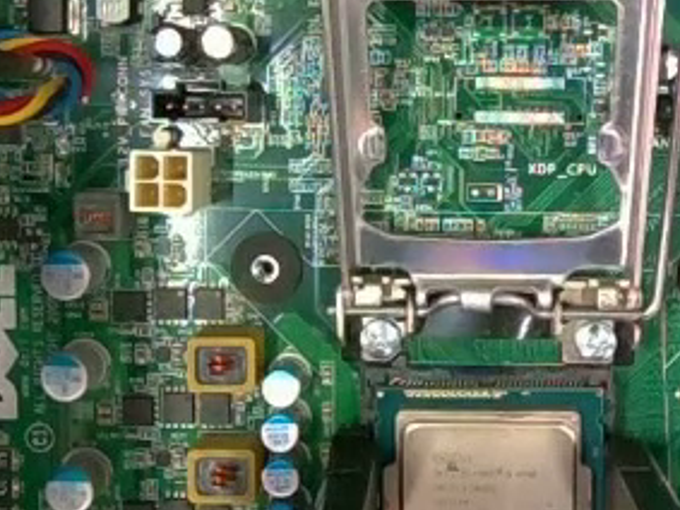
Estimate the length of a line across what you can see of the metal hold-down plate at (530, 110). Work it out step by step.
Actual size ≈ 4.8 cm
Edge pixels: (335, 115), (653, 108)
Size in pixels = √((653 − 335)² + (115 − 108)²) = 318 px
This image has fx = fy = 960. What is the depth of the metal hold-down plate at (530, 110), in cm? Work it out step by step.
Depth = focal length × actual size / size in pixels = 960 × 4.8 / 318 = 14.5 cm
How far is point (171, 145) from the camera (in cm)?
15.7
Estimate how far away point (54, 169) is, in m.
0.16
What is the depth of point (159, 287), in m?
0.16
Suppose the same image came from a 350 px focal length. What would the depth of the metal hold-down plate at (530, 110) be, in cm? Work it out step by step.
Depth = focal length × actual size / size in pixels = 350 × 4.8 / 318 = 5.3 cm
